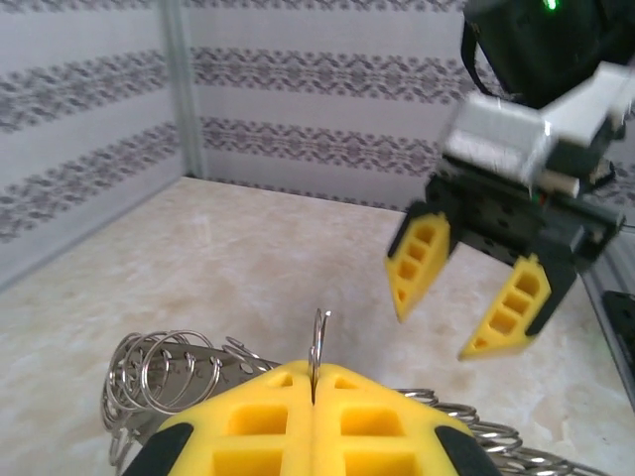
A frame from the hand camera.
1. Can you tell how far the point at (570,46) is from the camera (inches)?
8.1 in.
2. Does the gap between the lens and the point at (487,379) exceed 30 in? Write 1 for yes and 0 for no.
0
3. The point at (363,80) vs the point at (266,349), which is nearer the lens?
It's the point at (266,349).
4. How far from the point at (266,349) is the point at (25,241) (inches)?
I'd say 15.7 in.
